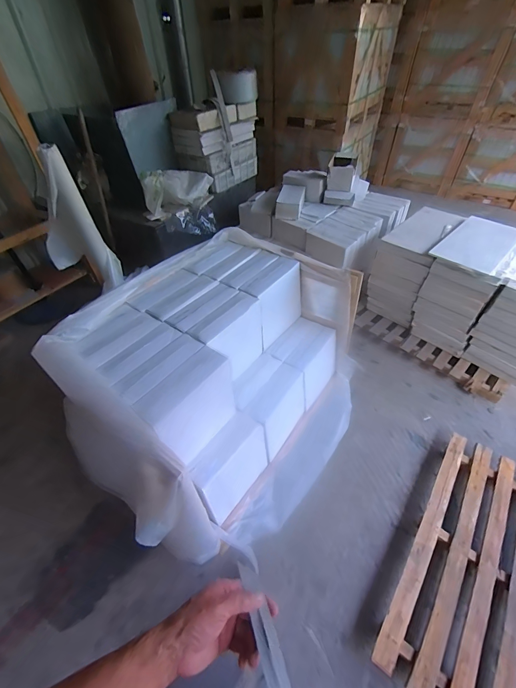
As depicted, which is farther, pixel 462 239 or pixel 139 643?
pixel 462 239

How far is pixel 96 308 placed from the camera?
118.4 cm

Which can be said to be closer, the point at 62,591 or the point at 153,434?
the point at 153,434

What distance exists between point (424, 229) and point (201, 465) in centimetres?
194.8

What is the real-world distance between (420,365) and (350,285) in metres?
0.989

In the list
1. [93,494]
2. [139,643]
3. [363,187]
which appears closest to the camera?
[139,643]

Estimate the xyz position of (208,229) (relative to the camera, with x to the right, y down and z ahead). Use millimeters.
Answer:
(-407, -943, 2548)

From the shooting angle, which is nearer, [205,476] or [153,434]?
[153,434]

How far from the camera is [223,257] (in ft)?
5.022

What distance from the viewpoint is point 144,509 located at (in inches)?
35.48

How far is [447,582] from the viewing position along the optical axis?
116.4cm

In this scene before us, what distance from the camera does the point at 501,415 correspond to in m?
1.735

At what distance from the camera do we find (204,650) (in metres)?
0.377

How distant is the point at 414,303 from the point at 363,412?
802mm

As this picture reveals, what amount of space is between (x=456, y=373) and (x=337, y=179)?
1.611m

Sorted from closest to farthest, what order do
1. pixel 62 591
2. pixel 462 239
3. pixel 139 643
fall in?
1. pixel 139 643
2. pixel 62 591
3. pixel 462 239

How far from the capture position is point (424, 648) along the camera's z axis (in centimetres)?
105.0

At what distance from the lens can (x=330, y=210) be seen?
2311 mm

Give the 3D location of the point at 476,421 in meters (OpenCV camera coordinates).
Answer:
(1.229, 0.437, 1.740)

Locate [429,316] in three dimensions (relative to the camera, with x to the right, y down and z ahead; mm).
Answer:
(1068, -173, 1929)

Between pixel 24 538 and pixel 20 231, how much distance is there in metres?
1.894

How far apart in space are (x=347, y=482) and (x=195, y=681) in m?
0.911

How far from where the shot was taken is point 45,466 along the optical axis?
162.2 centimetres
